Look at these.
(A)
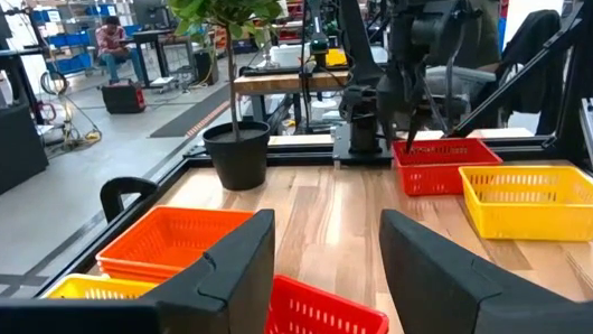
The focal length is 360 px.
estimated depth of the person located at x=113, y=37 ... 4.70 m
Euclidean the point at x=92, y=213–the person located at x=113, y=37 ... 3.22 m
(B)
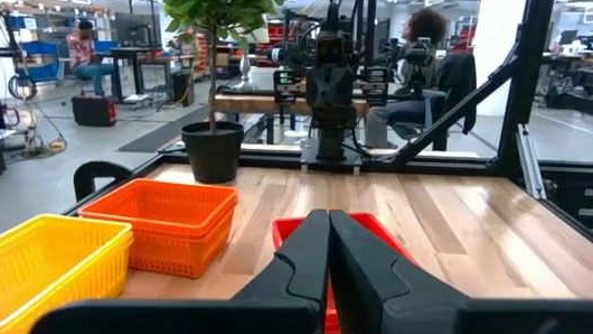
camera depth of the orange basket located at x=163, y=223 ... 0.39 m
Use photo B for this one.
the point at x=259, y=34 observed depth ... 0.65 m
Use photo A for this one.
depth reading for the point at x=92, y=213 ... 2.39 m
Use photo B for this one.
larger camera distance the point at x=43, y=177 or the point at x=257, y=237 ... The point at x=43, y=177
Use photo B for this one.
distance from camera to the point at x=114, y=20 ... 4.74 m
